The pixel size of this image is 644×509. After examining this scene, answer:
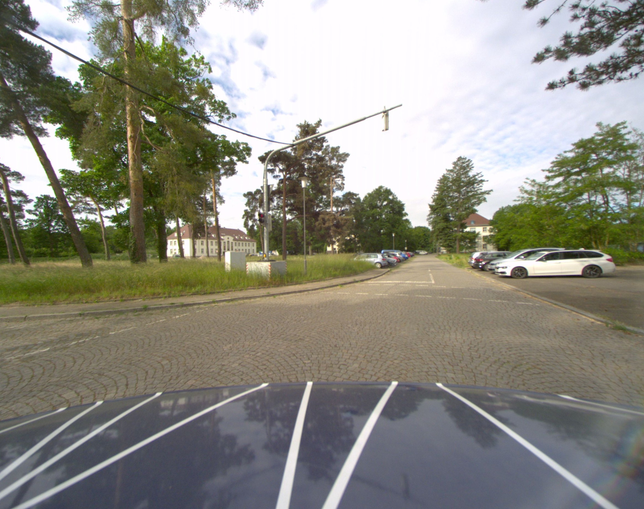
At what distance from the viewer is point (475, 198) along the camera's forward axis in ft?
242

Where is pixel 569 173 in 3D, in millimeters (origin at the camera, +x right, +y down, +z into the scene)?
(18840, -6198, 20302)

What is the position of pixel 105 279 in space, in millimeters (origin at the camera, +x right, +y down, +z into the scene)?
(-7612, 877, 8399)

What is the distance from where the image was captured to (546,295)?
33.1 feet

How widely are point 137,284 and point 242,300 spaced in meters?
3.98

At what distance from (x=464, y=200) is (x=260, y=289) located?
87.7 meters

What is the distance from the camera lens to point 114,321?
676 centimetres

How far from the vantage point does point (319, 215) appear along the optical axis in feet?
87.5

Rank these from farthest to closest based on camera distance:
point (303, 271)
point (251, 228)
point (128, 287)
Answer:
point (251, 228)
point (303, 271)
point (128, 287)

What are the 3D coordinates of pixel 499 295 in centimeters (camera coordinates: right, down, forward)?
(706, 164, 1042)

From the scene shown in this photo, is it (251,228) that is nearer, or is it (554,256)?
(554,256)

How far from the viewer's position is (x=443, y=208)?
79206 mm

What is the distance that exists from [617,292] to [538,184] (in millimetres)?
16092

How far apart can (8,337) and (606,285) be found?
20.4m

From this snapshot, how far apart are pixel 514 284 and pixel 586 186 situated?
39.9 feet

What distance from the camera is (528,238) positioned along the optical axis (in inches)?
910

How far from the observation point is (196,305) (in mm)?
8163

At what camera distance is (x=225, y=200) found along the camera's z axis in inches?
1896

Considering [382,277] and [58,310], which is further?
[382,277]

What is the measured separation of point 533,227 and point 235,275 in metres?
25.6

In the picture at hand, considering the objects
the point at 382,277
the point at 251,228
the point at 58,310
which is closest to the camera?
the point at 58,310

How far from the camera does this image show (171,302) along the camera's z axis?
340 inches

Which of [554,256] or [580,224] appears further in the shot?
[580,224]
